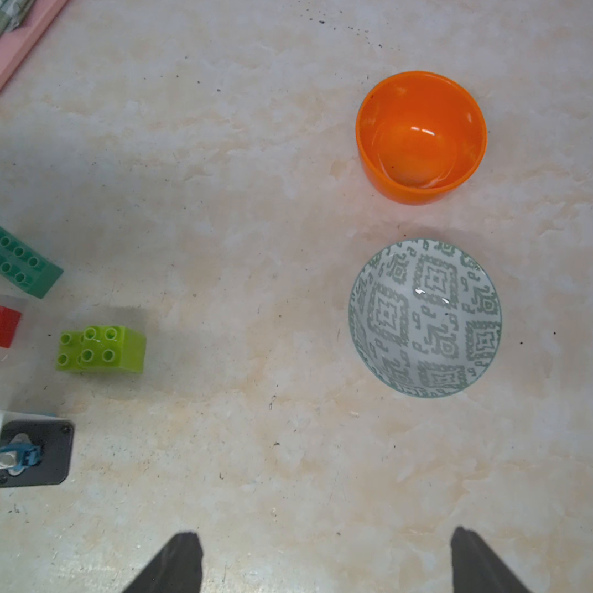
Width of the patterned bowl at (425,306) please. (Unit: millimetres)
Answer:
114
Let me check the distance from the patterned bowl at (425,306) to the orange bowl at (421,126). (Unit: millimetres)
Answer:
157
